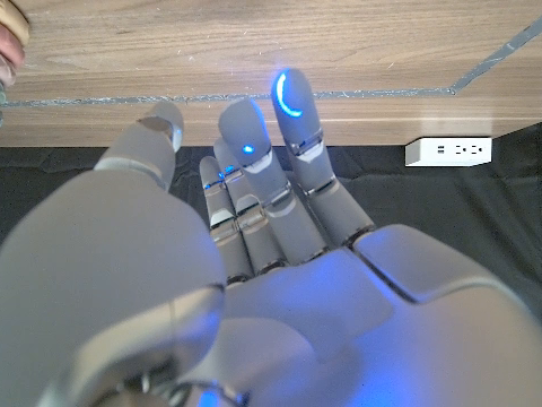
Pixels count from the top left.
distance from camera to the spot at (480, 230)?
about 0.549 metres
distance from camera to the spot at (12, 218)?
about 0.633 metres
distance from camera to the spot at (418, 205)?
about 0.577 metres
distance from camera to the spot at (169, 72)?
about 0.289 metres
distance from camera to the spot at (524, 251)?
about 0.517 metres
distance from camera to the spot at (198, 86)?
about 0.321 metres
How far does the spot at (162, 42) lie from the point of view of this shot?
about 0.237 metres
